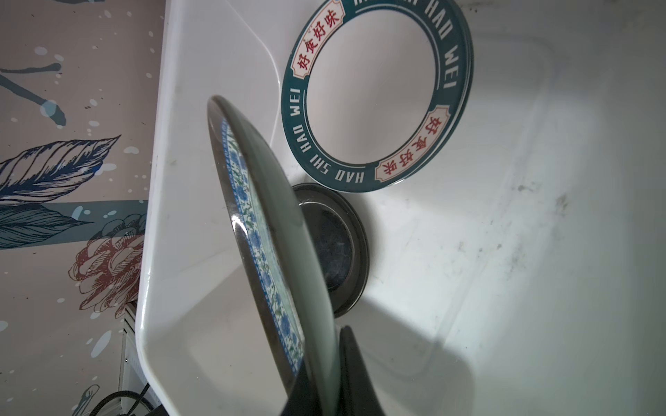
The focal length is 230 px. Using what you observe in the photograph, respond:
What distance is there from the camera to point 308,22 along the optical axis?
23.8 centimetres

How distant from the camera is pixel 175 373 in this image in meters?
0.23

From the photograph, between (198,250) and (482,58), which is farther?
(198,250)

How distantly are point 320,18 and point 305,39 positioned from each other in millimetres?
23

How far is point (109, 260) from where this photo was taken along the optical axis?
1.855 ft

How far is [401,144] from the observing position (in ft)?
0.68

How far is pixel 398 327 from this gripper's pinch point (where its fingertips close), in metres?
0.18

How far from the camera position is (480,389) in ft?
0.67

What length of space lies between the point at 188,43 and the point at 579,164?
302 mm

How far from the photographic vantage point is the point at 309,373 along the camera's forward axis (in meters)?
0.07

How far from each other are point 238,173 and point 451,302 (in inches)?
8.21

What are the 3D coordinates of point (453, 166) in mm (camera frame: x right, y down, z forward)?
(108, -32, 209)

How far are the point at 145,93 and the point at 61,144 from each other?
0.18m

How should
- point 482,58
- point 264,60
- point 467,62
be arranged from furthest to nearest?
point 264,60 → point 482,58 → point 467,62

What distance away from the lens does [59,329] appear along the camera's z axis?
0.53m

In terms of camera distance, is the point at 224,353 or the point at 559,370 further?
the point at 224,353

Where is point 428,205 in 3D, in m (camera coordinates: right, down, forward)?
(0.091, 0.001, 0.221)

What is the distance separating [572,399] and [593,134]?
0.606 feet

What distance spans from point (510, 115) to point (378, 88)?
0.361 feet

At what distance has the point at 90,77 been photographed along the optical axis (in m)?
0.45

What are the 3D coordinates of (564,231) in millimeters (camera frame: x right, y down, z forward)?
(172, 19, 173)

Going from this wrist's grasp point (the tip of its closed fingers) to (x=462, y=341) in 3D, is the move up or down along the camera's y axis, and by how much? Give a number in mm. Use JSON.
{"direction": "down", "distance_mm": 65}

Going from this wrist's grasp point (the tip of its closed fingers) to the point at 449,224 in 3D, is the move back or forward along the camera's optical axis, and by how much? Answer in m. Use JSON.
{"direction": "forward", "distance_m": 0.118}

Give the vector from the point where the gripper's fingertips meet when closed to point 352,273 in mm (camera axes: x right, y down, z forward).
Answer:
(23, 18, 155)

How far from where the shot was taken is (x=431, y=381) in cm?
22.7

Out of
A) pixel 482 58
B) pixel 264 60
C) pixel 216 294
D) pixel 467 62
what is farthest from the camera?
pixel 216 294

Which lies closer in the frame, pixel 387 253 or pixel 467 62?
pixel 467 62
